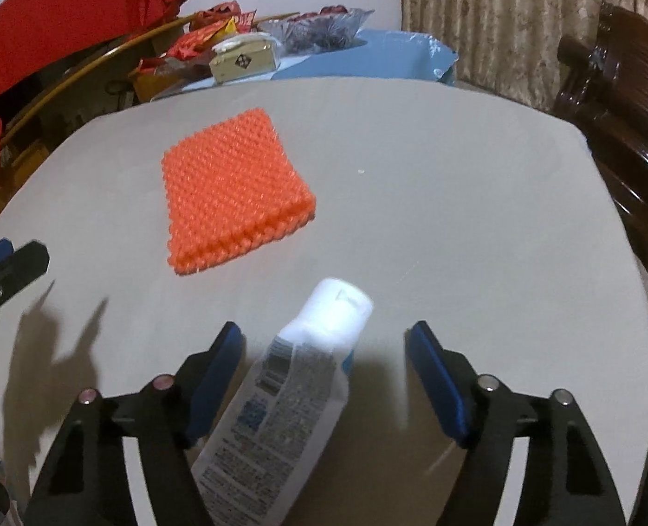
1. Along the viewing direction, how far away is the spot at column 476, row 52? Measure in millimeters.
around 1358 millimeters
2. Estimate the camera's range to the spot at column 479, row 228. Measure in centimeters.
around 15.5 centimeters
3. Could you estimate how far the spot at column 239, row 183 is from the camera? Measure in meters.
around 0.182 meters
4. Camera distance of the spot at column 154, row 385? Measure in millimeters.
around 70 millimeters
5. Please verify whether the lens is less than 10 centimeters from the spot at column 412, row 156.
no
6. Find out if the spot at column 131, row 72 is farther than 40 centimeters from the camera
yes
